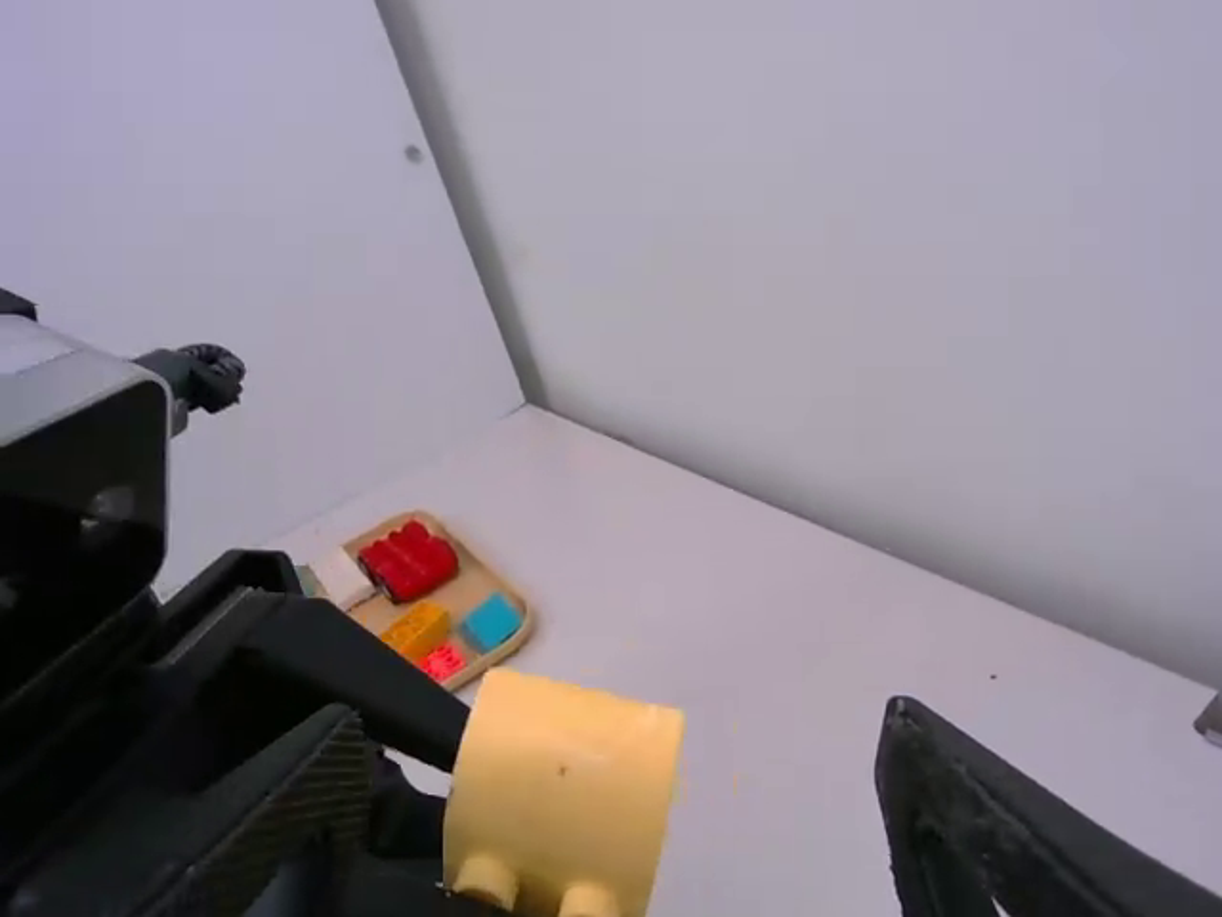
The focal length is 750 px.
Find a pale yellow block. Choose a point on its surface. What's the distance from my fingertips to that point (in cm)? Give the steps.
Where the fingertips would meet: pixel (618, 742), depth ≈ 9.5 cm
Pale yellow block: pixel (562, 791), depth ≈ 10.4 cm
Ahead = object depth − fingertip depth = 10.4 − 9.5 = 0.9 cm
Right of the fingertips ≈ -0.8 cm
Down from the fingertips ≈ 1.1 cm
Total distance = √(ahead² + right² + down²) = √(0.9² + (-0.8)² + 1.1²) = 1.6 cm
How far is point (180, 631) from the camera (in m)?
0.148
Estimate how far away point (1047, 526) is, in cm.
41.3
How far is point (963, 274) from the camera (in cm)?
38.6
